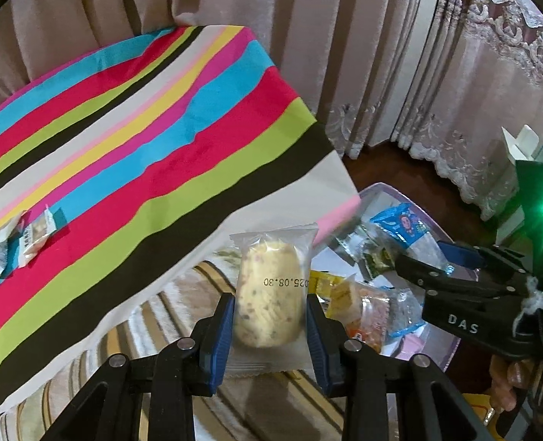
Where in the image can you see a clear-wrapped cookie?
(268, 292)

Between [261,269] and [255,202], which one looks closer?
[261,269]

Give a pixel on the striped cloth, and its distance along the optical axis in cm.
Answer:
(119, 146), 32.8 cm

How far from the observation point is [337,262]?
0.40 meters

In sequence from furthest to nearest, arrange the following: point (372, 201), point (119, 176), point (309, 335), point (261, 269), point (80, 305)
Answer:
point (372, 201) → point (119, 176) → point (80, 305) → point (261, 269) → point (309, 335)

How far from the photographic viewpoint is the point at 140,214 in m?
0.25

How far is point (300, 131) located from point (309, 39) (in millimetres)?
501

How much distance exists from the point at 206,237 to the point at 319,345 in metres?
0.19

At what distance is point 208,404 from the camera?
10.3 cm

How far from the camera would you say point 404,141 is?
1.41 meters

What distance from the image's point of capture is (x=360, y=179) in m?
1.22

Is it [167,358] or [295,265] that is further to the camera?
[295,265]

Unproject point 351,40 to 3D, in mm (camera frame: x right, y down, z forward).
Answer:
(289, -657, 638)

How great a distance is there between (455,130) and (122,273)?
1.69 meters

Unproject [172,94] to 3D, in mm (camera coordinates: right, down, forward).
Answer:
(-178, -232, 360)

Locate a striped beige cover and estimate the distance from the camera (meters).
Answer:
[227,430], 0.093 meters

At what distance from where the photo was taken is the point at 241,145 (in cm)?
32.4

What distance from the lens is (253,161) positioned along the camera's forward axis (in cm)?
31.5

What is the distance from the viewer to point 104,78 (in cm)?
37.4

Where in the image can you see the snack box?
(394,210)

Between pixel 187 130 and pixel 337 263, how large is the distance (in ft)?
1.09
